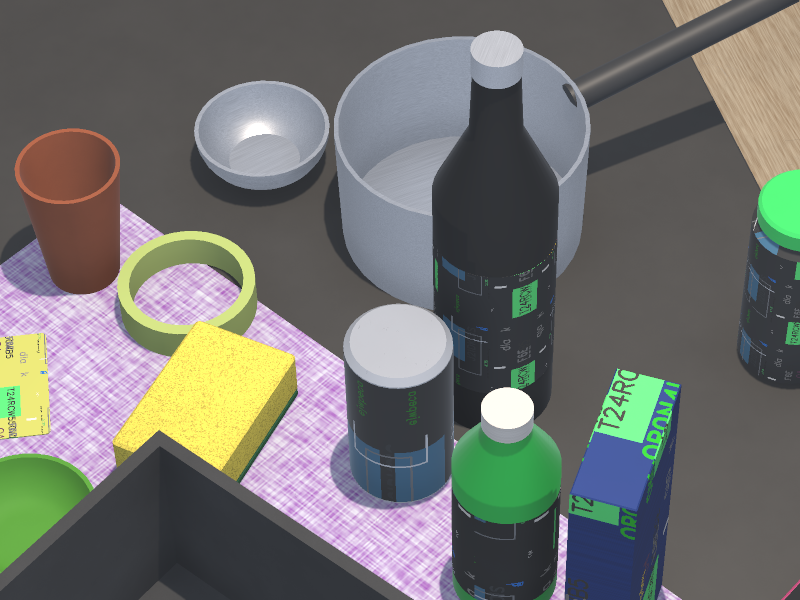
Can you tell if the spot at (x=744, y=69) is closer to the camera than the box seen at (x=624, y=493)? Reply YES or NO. NO
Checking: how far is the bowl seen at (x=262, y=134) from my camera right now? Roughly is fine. roughly 1.8 meters
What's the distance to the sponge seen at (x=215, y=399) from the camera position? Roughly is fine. roughly 1.6 meters
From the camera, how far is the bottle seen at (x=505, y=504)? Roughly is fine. roughly 1.5 meters
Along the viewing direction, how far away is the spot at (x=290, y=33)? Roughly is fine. roughly 1.9 meters
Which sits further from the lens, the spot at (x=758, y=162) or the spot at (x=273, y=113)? the spot at (x=758, y=162)
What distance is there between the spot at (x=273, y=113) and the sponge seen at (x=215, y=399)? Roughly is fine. roughly 0.3 meters
